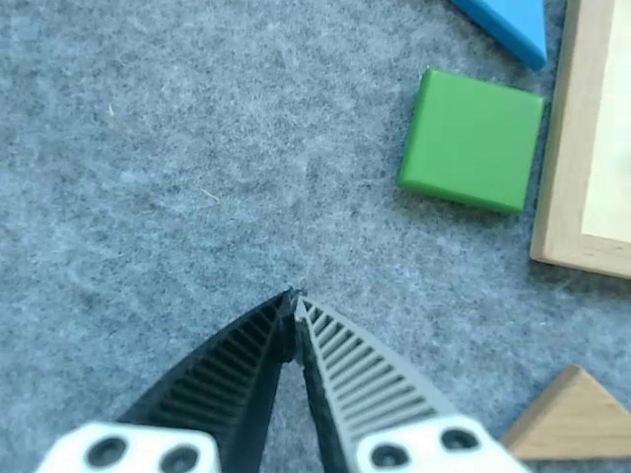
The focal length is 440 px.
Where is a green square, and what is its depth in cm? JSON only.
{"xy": [472, 138], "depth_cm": 12.6}
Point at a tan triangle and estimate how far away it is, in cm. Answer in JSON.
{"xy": [567, 419], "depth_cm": 12.0}
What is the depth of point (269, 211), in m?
0.13
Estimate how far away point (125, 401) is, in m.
0.13
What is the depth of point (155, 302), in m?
0.13
